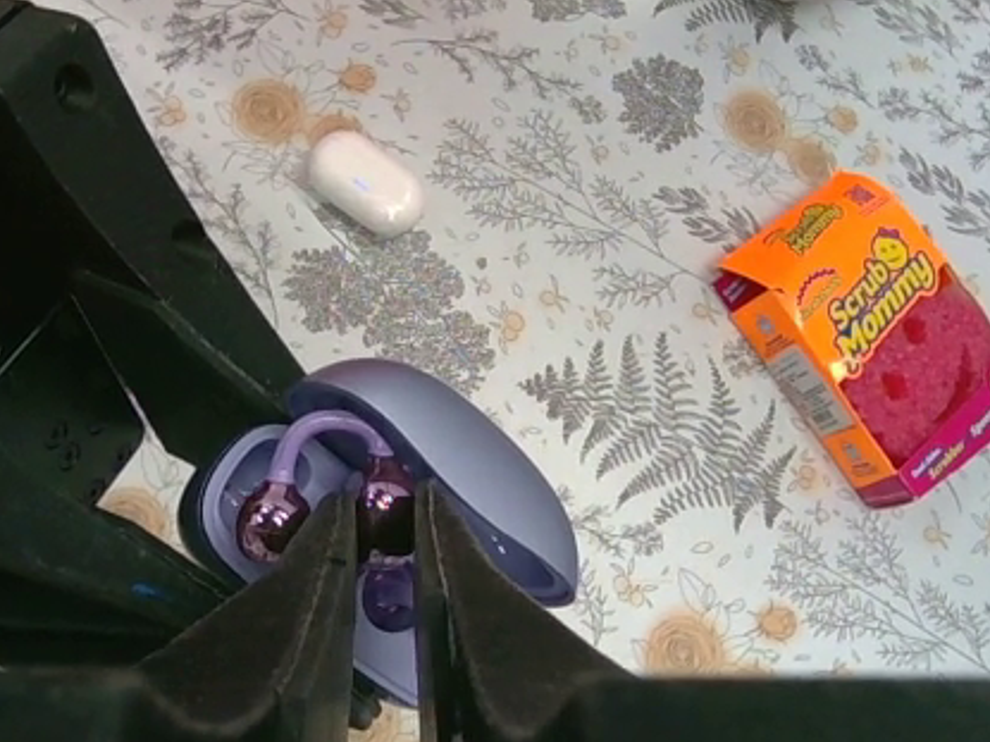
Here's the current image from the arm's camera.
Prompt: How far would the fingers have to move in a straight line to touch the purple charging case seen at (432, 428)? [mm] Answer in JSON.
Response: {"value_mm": 15}

